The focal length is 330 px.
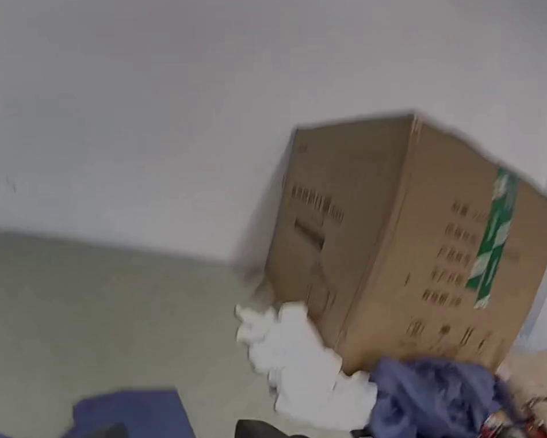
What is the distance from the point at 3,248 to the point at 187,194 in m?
0.599

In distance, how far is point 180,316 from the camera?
0.640m

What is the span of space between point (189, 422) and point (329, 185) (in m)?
0.576

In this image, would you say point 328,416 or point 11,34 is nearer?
point 328,416

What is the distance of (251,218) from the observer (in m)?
1.095

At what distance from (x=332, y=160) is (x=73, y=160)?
0.778 m

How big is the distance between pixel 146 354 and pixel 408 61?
50.58 inches

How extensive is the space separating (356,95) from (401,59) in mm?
261

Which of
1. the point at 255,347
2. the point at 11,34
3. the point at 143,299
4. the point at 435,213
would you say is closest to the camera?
the point at 435,213

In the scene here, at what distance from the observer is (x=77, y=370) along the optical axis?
1.256 feet

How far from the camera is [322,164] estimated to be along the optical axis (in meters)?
0.820

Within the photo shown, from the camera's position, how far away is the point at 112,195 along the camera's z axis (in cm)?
96.7

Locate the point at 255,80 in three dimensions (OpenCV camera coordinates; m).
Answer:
(-0.040, -0.445, 1.015)

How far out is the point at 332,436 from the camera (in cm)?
41.0

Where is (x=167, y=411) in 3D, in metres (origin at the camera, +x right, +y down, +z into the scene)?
(-0.134, 0.258, 0.370)

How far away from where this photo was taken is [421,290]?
1.822 ft

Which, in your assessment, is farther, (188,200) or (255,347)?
(188,200)

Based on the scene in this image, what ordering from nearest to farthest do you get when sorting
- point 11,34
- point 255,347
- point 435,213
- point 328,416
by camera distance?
1. point 328,416
2. point 435,213
3. point 255,347
4. point 11,34

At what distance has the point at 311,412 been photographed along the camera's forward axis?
429 mm

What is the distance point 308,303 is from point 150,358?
374mm

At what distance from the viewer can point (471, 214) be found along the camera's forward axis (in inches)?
21.58

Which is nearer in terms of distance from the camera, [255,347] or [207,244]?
[255,347]

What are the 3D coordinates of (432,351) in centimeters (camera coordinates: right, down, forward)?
(34.2, 24.8, 59.8)
